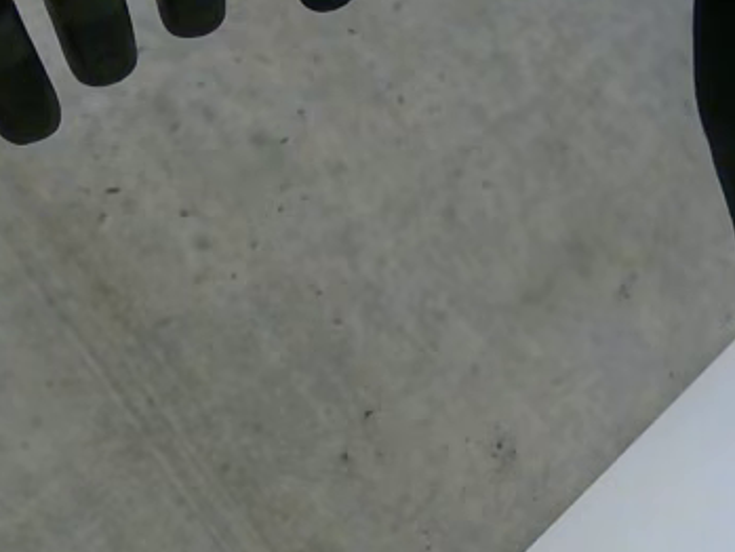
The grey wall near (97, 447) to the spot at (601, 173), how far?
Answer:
20.6 inches
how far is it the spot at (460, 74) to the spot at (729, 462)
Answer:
16.5 inches
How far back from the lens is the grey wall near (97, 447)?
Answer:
22.8 inches
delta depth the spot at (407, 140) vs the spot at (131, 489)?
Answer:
6.5 inches
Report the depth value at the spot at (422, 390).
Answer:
26.6 inches
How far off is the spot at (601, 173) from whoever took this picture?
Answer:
31.8 inches
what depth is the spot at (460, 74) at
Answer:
30.9 inches
